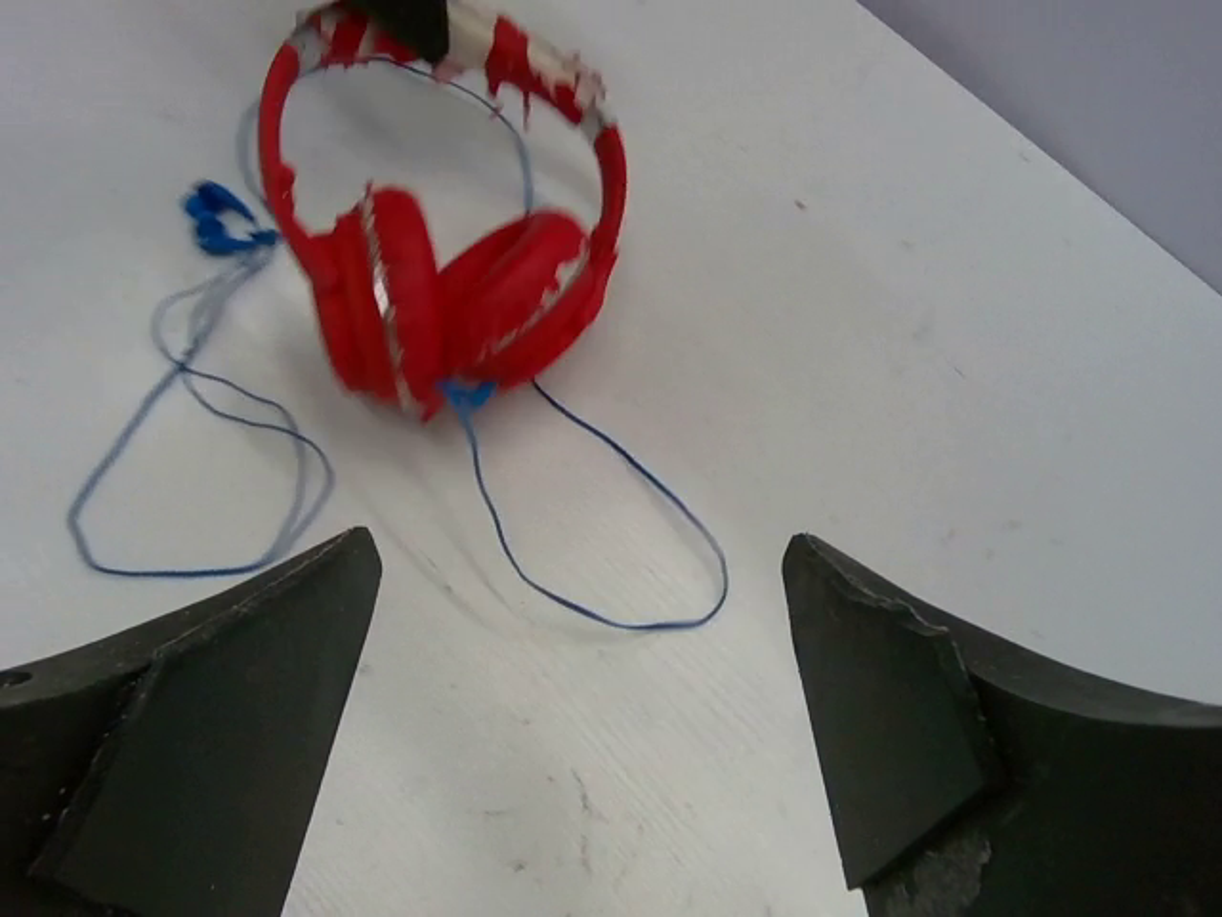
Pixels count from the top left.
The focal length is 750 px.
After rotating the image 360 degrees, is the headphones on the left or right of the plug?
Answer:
right
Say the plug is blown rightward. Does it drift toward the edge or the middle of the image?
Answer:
the middle
